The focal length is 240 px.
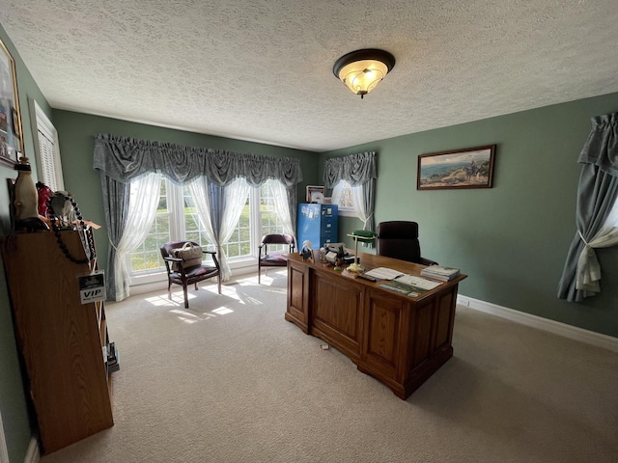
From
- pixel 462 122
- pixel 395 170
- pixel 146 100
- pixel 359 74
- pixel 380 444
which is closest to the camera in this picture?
pixel 380 444

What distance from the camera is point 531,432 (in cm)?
151

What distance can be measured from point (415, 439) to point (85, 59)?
3388 mm

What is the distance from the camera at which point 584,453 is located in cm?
139

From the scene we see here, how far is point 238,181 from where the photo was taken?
13.6 feet

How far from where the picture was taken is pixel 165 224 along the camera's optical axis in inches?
145

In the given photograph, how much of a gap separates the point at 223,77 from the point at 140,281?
3041 millimetres

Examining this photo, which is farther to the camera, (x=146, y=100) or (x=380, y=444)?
(x=146, y=100)

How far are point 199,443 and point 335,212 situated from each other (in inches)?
152

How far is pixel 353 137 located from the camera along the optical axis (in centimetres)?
391

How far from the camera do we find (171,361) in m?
2.12

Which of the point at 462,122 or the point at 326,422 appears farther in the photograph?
the point at 462,122

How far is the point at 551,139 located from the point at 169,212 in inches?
191

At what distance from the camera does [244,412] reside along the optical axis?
1630mm

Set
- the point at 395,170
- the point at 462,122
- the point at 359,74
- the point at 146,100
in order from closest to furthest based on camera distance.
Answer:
the point at 359,74 → the point at 146,100 → the point at 462,122 → the point at 395,170

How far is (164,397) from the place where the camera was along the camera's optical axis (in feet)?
5.71

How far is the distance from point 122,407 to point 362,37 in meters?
2.89

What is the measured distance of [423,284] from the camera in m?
1.85

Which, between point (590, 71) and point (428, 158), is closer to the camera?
point (590, 71)

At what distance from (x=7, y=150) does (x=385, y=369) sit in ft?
8.94

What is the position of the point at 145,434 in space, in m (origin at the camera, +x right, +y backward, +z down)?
(-0.99, -1.47, 1.23)

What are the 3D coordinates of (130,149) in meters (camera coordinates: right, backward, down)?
(-2.33, -3.17, -1.08)

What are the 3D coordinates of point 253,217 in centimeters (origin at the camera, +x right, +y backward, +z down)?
(-104, -456, -26)
